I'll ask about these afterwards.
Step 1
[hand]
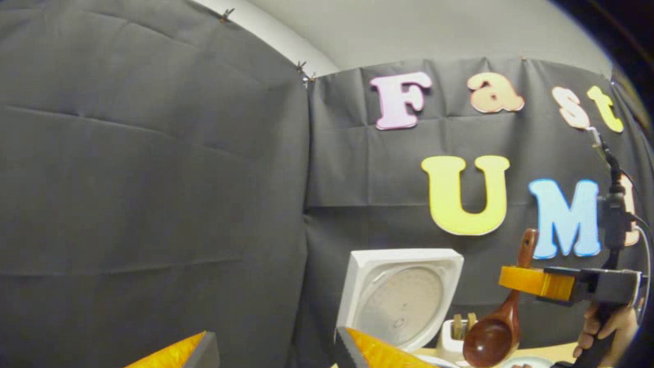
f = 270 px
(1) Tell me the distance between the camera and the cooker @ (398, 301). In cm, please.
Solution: About 44.9 cm
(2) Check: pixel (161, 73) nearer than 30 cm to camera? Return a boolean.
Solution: False
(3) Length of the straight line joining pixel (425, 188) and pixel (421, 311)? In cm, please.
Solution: About 61.0 cm
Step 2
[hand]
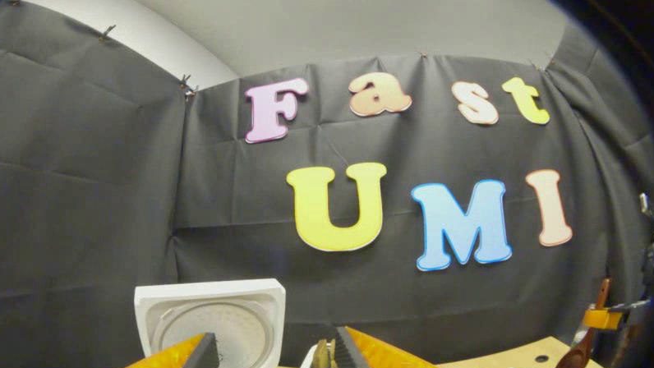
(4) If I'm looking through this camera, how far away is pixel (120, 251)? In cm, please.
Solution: About 68.9 cm
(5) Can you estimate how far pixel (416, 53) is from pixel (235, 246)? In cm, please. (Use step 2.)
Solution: About 123.6 cm
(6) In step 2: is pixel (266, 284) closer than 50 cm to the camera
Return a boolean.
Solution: True
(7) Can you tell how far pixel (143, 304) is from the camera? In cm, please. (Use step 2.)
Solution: About 26.3 cm
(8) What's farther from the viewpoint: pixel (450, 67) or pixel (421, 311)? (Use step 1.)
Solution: Pixel (450, 67)
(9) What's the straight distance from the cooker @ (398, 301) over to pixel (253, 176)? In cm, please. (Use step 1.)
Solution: About 70.9 cm
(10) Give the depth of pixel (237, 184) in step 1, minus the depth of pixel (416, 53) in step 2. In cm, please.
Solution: -15.9 cm
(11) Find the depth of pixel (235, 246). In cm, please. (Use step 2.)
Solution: About 90.4 cm
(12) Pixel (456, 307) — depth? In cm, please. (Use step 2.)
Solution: About 69.0 cm
